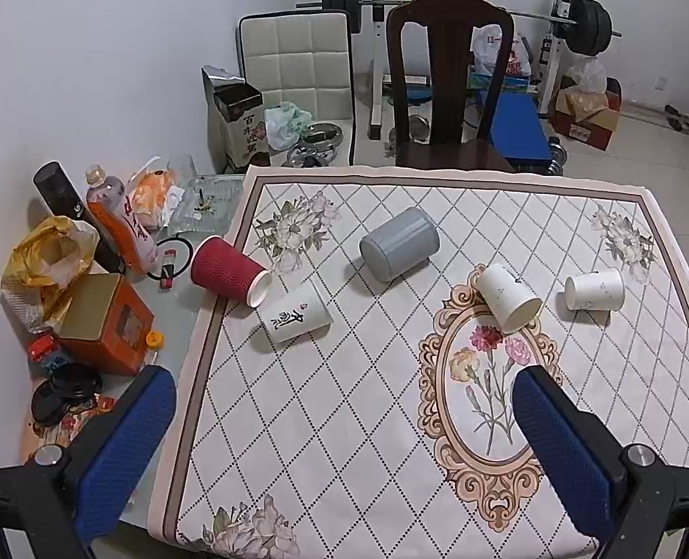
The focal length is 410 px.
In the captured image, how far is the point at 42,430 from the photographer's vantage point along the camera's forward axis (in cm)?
47.4

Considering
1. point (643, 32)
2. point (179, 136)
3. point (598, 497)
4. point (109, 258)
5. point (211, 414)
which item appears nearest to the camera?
point (598, 497)

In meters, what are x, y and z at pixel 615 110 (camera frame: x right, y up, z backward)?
(1.515, 0.905, -1.767)

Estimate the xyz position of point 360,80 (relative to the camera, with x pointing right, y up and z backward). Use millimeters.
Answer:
(97, 1173, -2225)

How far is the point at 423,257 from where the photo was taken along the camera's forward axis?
610 mm

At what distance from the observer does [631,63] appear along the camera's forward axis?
6.273 ft

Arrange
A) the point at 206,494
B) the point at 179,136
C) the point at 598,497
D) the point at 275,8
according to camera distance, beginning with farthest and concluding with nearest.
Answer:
1. the point at 275,8
2. the point at 179,136
3. the point at 206,494
4. the point at 598,497

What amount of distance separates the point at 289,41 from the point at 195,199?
824 millimetres

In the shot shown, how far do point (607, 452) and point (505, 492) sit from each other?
447 mm

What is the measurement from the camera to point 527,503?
0.420m

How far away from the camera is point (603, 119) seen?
70.32 inches

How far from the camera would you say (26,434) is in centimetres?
47.0

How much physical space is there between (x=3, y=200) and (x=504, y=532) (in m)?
0.806

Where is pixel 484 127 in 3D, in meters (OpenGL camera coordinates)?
(0.498, 0.529, -1.314)

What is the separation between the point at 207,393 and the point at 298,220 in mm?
339

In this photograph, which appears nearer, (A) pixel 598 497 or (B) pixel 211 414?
(A) pixel 598 497

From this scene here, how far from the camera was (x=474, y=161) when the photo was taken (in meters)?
1.285

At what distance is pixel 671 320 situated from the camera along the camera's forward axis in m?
0.541

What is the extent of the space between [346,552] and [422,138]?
1609mm

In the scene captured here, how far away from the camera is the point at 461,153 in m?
1.314

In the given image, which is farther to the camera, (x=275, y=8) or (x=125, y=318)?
(x=275, y=8)

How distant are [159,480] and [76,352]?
219 mm

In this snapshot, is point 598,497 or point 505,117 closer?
point 598,497
